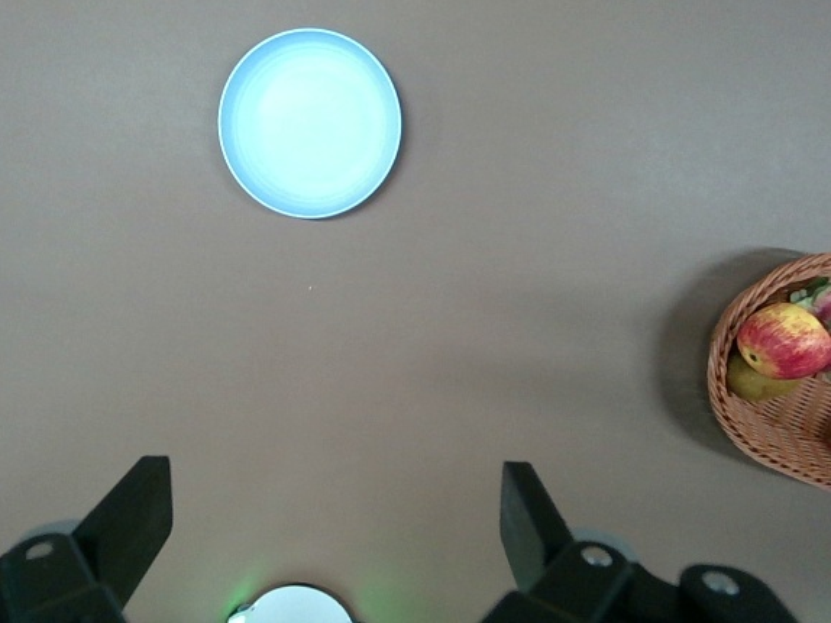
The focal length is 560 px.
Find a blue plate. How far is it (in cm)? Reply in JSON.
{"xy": [311, 123], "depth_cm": 62.0}
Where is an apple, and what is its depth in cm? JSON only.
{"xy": [783, 341], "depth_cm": 52.2}
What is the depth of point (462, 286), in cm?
64.5
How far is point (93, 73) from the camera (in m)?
0.629
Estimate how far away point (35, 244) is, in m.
0.665
